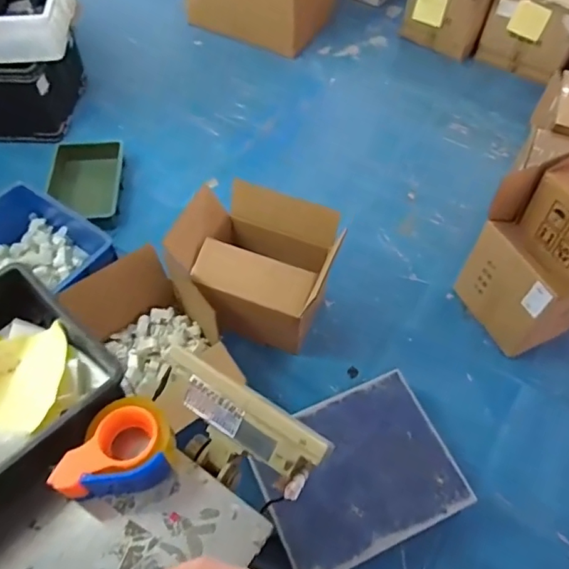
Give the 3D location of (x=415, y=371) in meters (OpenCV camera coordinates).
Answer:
(0.424, 0.282, 1.623)

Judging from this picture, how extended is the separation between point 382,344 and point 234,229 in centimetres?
61.8

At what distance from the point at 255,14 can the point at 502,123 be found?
4.331 ft

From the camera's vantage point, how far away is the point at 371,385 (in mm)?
1435

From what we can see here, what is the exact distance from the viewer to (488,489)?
1.45 m

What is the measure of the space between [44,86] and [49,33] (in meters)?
0.21

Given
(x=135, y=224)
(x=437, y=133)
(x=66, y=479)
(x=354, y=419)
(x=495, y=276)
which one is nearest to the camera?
(x=66, y=479)

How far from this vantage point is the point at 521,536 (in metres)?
1.35

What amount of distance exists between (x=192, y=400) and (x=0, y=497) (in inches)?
10.92

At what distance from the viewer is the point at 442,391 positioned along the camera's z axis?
158.8 cm

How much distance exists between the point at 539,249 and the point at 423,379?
0.53 meters

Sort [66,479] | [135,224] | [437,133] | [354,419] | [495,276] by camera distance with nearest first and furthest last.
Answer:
[66,479] → [354,419] → [495,276] → [135,224] → [437,133]

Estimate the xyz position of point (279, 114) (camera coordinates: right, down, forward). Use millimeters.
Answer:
(-22, -788, 2336)

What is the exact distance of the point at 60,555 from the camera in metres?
0.64

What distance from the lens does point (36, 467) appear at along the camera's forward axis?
26.43 inches

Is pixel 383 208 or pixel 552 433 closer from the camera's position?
pixel 552 433

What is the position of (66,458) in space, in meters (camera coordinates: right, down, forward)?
(-0.277, 0.221, 0.638)

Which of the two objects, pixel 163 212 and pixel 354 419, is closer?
pixel 354 419

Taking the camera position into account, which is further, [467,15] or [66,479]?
[467,15]

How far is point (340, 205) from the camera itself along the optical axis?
81.40 inches

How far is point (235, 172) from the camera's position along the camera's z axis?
208.0 cm

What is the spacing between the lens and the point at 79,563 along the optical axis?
2.083 ft

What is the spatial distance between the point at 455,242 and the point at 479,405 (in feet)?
2.10
